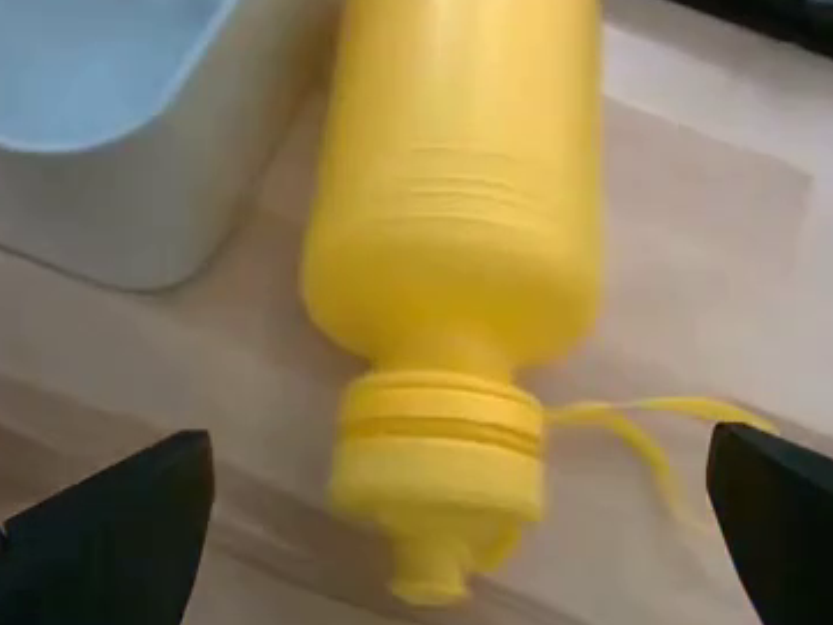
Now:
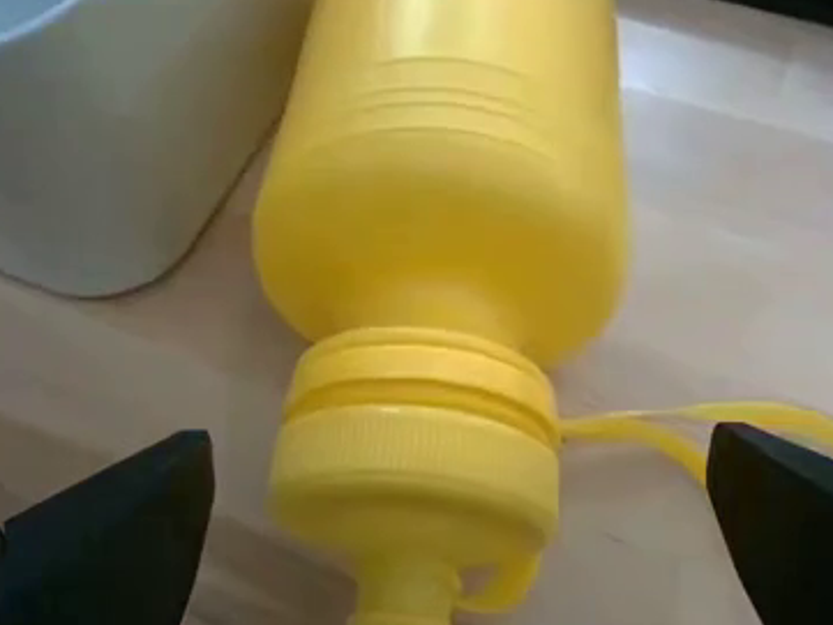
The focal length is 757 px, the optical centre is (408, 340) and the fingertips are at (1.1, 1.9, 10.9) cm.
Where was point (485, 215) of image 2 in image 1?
[496, 285]
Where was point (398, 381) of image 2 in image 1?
[428, 419]
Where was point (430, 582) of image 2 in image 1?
[449, 555]
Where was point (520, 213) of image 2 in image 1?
[523, 281]
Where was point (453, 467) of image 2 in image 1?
[473, 484]
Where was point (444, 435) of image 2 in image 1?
[463, 461]
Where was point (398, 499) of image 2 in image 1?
[429, 503]
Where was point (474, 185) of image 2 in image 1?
[489, 264]
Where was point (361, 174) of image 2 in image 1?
[398, 249]
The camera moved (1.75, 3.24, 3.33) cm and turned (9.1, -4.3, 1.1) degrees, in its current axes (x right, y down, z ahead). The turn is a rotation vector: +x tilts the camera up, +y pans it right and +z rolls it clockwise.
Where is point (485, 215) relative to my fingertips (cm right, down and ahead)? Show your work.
Match in image 1: (496, 285)
Lens distortion: small
With the camera's turn undone = (496, 285) rotated by (-9.1, 4.3, -1.1) degrees = (554, 403)
Shift in y = 403 - 215 = 188 px
Pixels from centre = 403 - 340 = 63 px
Depth = (focal length × move down - pixels from centre × move ahead) / shift = (757 × 3.24 - 63 × 3.33) / 188 = (2452.68 - 209.79) / 188 = 2242.89 / 188 = 11.9 cm
Right of the camera = (x - centre x) × depth / focal length = (485 - 408) × 11.9 / 757 = 1.2 cm
Down from the camera = (y - centre y) × depth / focal length = (215 - 340) × 11.9 / 757 = -2.0 cm
Offset = (right, down, depth) - fingertips = (1.2, -2.0, 11.9) - (1.1, 1.9, 10.9) = (0.1, -3.9, 1.0) cm
Between the fingers? no
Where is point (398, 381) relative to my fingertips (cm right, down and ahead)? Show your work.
Match in image 1: (428, 419)
Lens distortion: small
With the camera's turn undone = (428, 419) rotated by (-9.1, 4.3, -1.1) degrees = (489, 543)
Shift in y = 543 - 381 = 162 px
Pixels from centre = 543 - 340 = 203 px
Depth = (focal length × move down - pixels from centre × move ahead) / shift = (757 × 3.24 - 203 × 3.33) / 162 = (2452.68 - 675.99) / 162 = 1776.69 / 162 = 11.0 cm
Right of the camera = (x - centre x) × depth / focal length = (398 - 408) × 11.0 / 757 = -0.1 cm
Down from the camera = (y - centre y) × depth / focal length = (381 - 340) × 11.0 / 757 = 0.6 cm
Offset = (right, down, depth) - fingertips = (-0.1, 0.6, 11.0) - (1.1, 1.9, 10.9) = (-1.2, -1.3, 0.1) cm
Between the fingers? maybe
